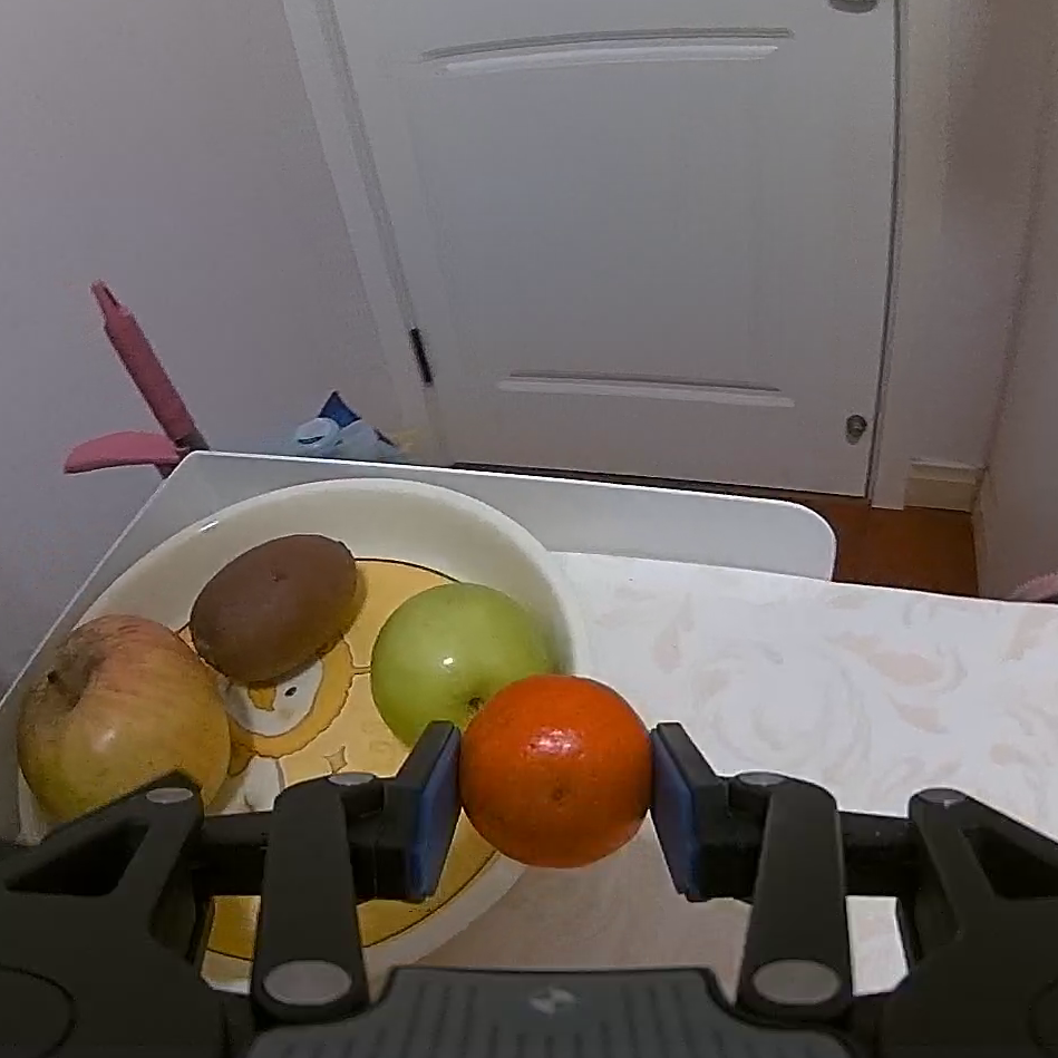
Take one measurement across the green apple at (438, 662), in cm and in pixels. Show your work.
True size: about 5.2 cm
Endpoints: (374, 703), (525, 608)
Apparent size = sqrt((525 - 374)^2 + (703 - 608)^2) = 178 px
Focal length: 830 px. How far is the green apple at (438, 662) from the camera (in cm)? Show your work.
Depth = focal length * true size / apparent size = 830 * 5.2 / 178 = 24.2 cm
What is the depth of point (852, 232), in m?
1.022
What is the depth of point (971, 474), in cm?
124.2
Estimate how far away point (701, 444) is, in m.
1.375
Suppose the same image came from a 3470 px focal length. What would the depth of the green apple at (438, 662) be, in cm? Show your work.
Depth = focal length * true size / apparent size = 3470 * 5.2 / 178 = 101.4 cm
